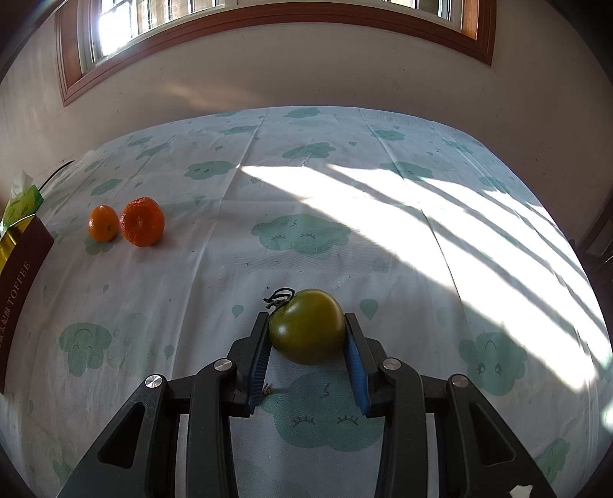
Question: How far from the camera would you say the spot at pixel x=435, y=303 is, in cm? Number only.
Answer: 13.4

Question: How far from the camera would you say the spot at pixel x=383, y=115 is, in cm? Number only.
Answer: 37.6

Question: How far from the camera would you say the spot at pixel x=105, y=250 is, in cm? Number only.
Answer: 16.5

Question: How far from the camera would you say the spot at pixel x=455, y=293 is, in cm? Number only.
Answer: 13.9

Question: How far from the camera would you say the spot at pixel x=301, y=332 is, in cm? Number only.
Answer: 9.6

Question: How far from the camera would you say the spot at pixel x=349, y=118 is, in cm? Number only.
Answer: 35.9

